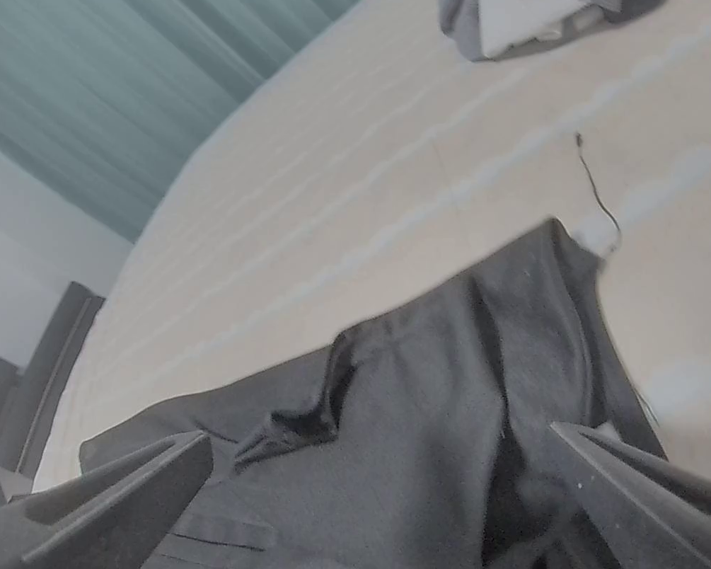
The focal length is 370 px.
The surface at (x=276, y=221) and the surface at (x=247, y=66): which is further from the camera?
the surface at (x=247, y=66)

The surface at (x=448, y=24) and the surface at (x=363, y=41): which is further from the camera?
the surface at (x=363, y=41)

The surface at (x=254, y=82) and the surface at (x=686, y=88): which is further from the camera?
the surface at (x=254, y=82)

